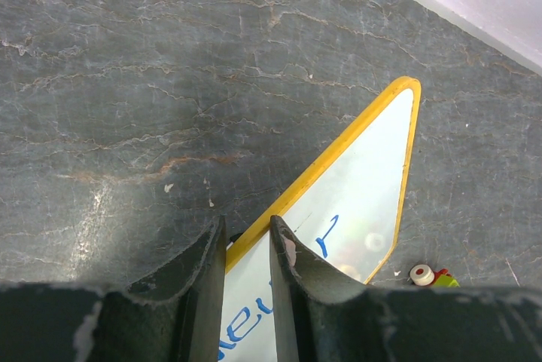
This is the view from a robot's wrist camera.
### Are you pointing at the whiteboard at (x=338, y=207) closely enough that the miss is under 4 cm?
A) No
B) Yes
A

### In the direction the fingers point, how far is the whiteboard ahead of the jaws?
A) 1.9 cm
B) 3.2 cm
B

